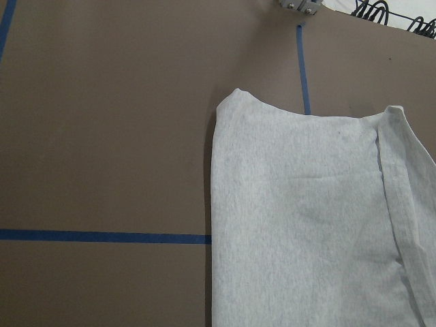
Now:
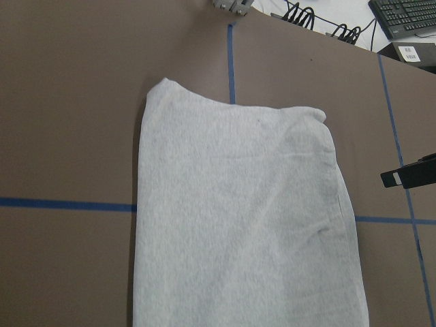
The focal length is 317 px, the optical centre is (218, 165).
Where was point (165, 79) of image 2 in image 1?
[237, 90]
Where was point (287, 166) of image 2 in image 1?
[375, 186]
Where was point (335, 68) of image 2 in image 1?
[419, 69]
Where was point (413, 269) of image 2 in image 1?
out of view
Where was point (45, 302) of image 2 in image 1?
out of view
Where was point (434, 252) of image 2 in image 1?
out of view
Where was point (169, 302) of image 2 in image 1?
out of view
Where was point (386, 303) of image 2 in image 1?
out of view
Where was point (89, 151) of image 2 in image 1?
[158, 174]
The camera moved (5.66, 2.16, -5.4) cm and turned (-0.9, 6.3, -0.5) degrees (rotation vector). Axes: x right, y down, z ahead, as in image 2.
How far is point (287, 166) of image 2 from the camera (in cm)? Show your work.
Match in image 1: (375, 186)
Lens distortion: small
Without the rotation = (375, 186) rotated by (0.9, -6.3, 0.5) degrees = (333, 181)
Shift in x = 333 - 287 = 46 px
Pixels from centre = 333 - 218 = 115 px
Depth = (focal length * move right - pixels from centre * move ahead) / shift = (317 * 5.66 - 115 * (-5.4)) / 46 = (1794.22 - (-621)) / 46 = 2415.22 / 46 = 52.5 cm
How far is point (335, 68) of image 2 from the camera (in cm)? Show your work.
Match in image 1: (419, 69)
Lens distortion: small
Without the rotation = (419, 69) rotated by (0.9, -6.3, 0.5) degrees = (375, 71)
Shift in x = 375 - 335 = 40 px
Pixels from centre = 375 - 218 = 157 px
Depth = (focal length * move right - pixels from centre * move ahead) / shift = (317 * 5.66 - 157 * (-5.4)) / 40 = (1794.22 - (-847.8)) / 40 = 2642.02 / 40 = 66.1 cm
